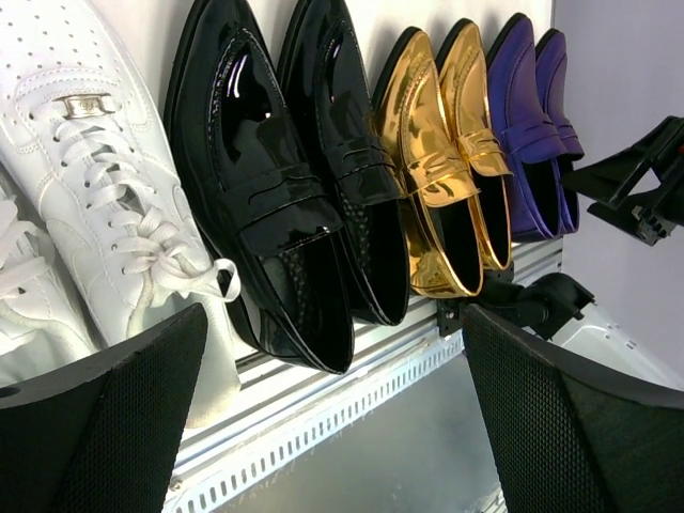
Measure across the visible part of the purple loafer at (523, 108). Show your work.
True size ≈ 28.9 cm
Endpoints: (508, 21), (547, 238)
Size in pixels = √((547 − 508)² + (238 − 21)²) = 220 px
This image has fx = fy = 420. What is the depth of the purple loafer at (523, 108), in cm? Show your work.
Depth = focal length × true size ÷ size in pixels = 420 × 28.9 ÷ 220 = 55.2 cm
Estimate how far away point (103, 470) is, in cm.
7.9
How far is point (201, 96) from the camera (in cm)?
29.1
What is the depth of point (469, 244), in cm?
47.3
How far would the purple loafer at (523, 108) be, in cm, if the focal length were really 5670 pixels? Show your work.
Depth = focal length × true size ÷ size in pixels = 5670 × 28.9 ÷ 220 = 744.8 cm
